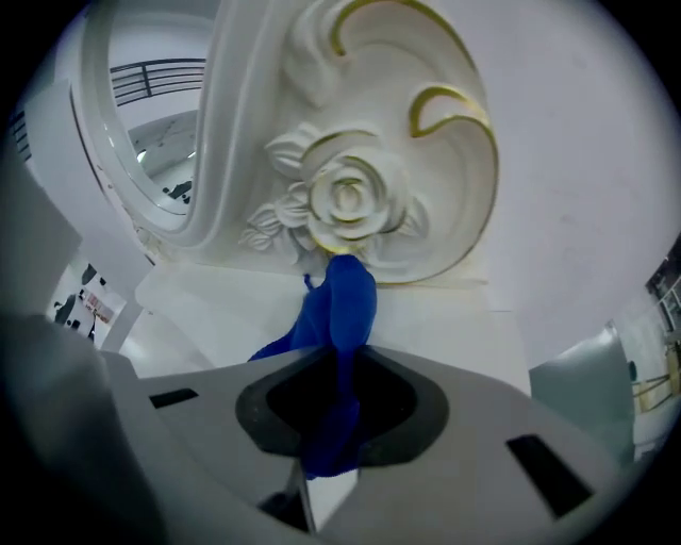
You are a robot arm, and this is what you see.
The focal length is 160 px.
Checking the surface at column 281, row 212 against the surface at column 384, row 294, the one with less depth is the surface at column 281, row 212.
Of the surface at column 365, row 148 and the surface at column 277, row 339, the one in front from the camera's view is the surface at column 365, row 148.
From the viewpoint of this photo, the surface at column 387, row 303 is 15 centimetres away.
Seen from the camera, the surface at column 326, row 178 lies at a depth of 7 centimetres.
From the lens, the surface at column 372, row 226 is about 9 centimetres away.
